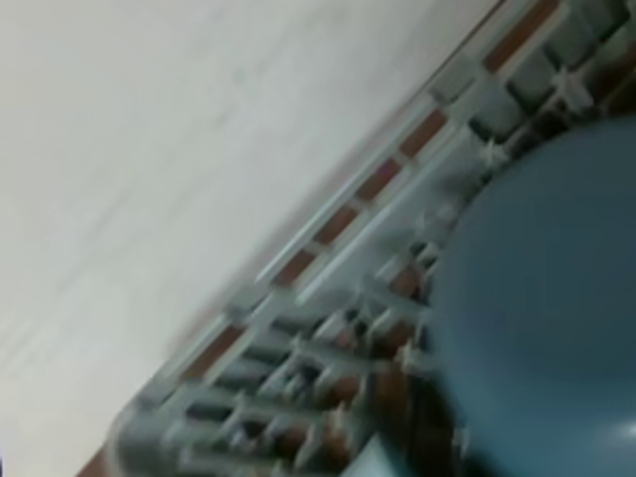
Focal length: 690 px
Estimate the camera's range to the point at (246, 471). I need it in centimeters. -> about 49.7 centimeters
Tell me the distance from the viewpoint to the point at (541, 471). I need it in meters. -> about 0.275 meters
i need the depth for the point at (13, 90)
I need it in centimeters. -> about 38.2 centimeters
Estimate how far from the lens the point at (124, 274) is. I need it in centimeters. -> about 50.8 centimeters
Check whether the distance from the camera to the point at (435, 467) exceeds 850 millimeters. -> no
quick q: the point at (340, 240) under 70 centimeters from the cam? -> yes
